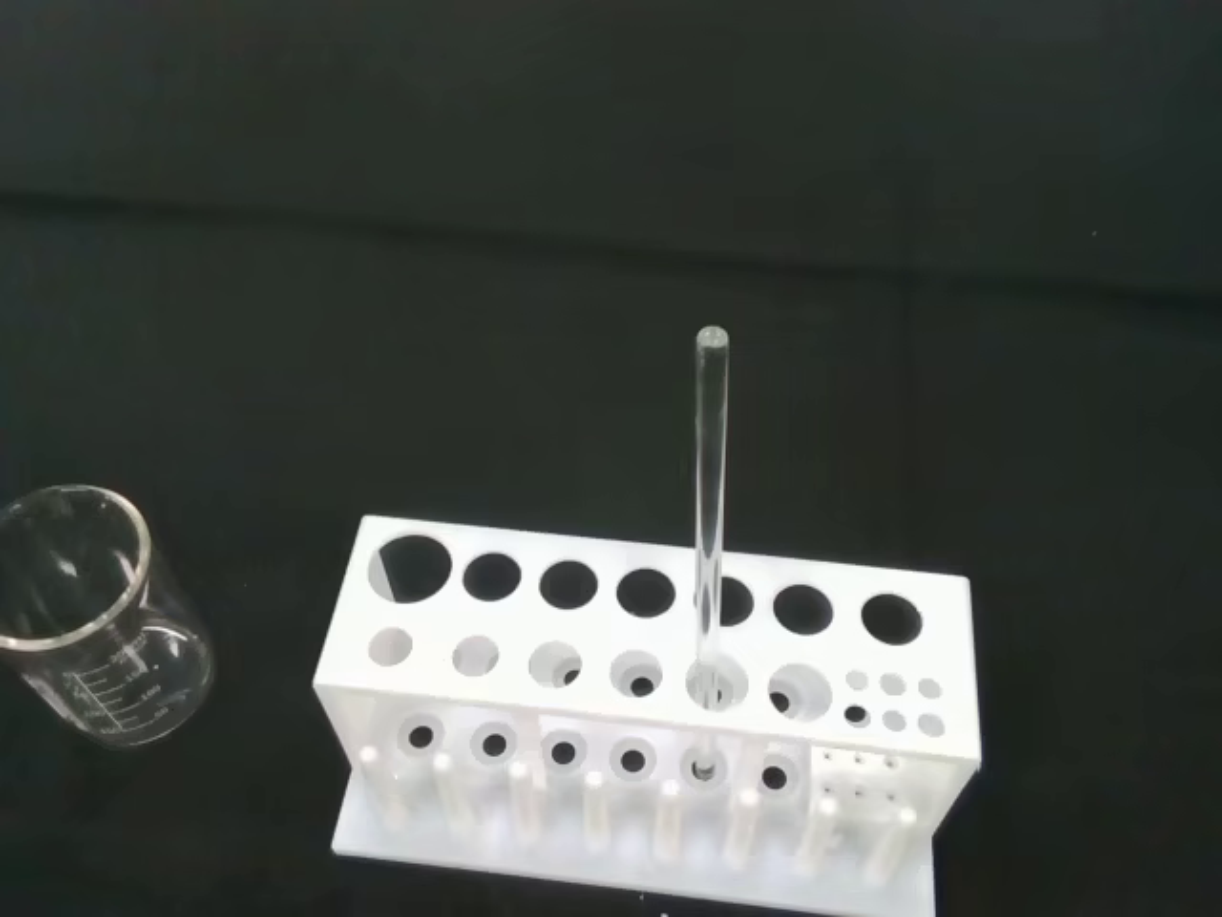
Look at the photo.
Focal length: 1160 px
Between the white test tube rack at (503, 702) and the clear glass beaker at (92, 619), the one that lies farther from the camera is the clear glass beaker.
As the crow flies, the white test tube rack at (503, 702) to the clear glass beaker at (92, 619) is 0.19 metres.
